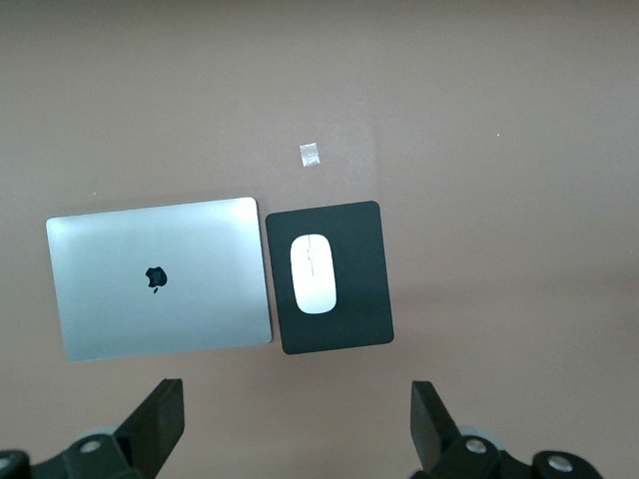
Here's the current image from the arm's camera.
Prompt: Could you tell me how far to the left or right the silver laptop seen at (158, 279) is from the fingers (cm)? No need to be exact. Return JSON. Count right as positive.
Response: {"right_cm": -22}

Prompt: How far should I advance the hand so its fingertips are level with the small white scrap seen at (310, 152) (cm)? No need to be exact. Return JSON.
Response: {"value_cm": 39}

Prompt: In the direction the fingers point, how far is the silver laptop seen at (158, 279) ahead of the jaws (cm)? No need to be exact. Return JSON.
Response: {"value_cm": 38}

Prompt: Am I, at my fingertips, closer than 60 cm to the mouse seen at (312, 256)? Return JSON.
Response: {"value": true}

